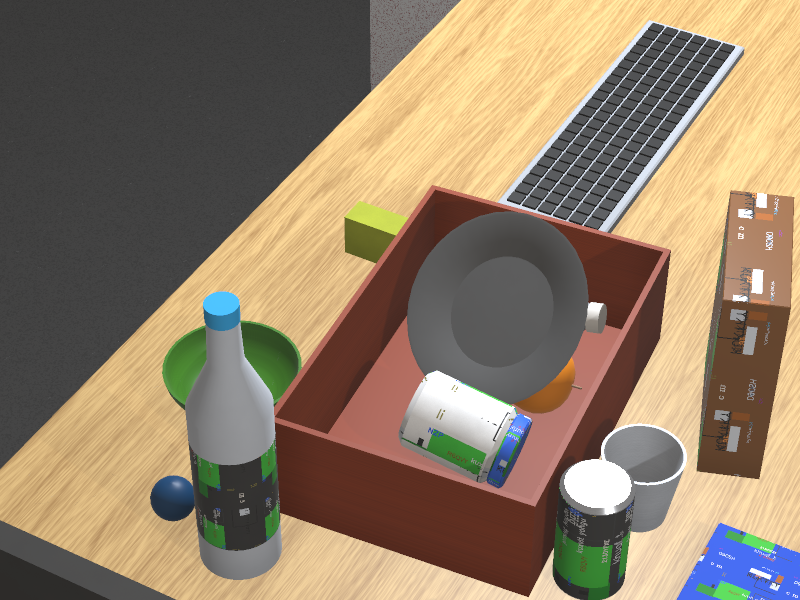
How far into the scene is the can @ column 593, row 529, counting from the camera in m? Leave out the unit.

1.62

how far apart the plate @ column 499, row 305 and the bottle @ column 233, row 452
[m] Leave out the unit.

0.37

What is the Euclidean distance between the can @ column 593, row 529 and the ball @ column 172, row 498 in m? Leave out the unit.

0.39

